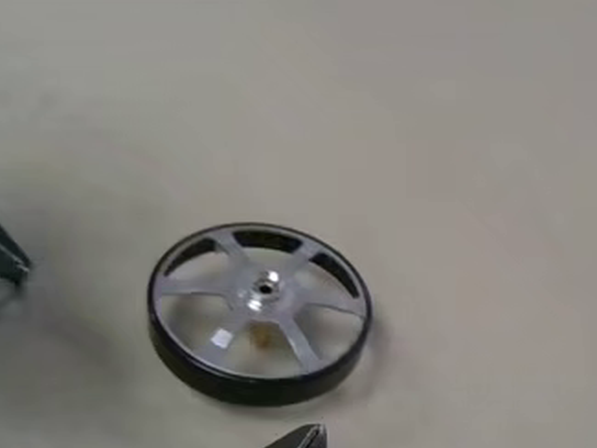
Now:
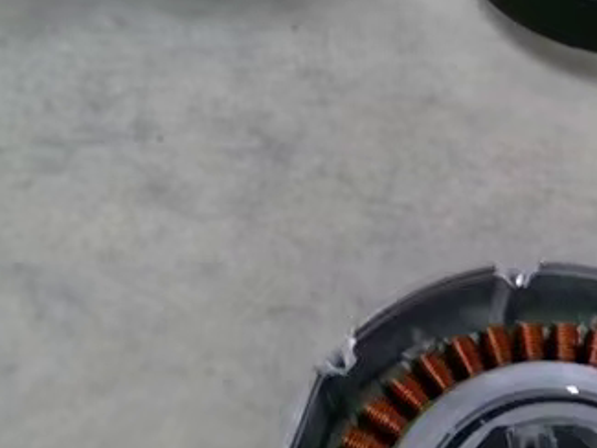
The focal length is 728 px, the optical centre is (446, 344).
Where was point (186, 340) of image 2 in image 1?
out of view
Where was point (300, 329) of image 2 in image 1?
out of view
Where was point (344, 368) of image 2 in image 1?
out of view
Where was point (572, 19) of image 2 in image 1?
[215, 375]
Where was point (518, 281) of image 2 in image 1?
out of view
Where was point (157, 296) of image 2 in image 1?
out of view
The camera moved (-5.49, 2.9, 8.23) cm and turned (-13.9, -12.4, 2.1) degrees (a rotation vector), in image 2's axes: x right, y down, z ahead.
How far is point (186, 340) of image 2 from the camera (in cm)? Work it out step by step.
Same point in image 1: out of view, so can't triangulate
Estimated depth ≈ 14.2 cm
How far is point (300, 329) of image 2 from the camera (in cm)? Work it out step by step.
Same point in image 1: out of view, so can't triangulate
Estimated depth ≈ 14.5 cm
